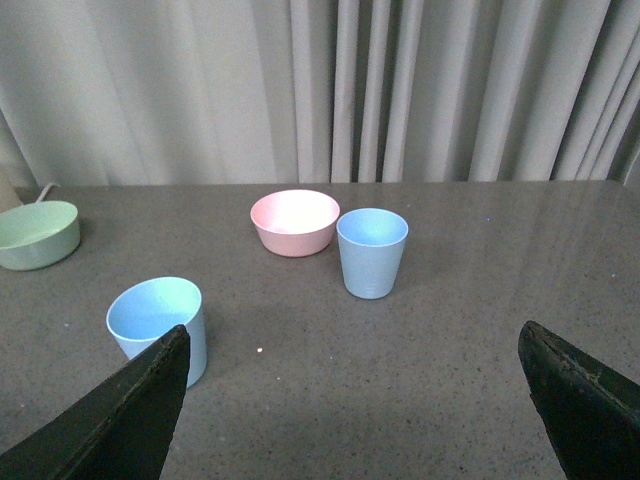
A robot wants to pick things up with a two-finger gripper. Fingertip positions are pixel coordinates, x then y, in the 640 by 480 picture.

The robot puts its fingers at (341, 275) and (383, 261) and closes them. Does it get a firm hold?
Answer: No

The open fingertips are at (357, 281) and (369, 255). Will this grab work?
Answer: Yes

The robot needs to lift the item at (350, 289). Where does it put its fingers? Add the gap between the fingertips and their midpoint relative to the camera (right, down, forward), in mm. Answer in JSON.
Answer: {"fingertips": [[327, 257], [411, 268]], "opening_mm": 89, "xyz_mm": [51, 19, 419]}

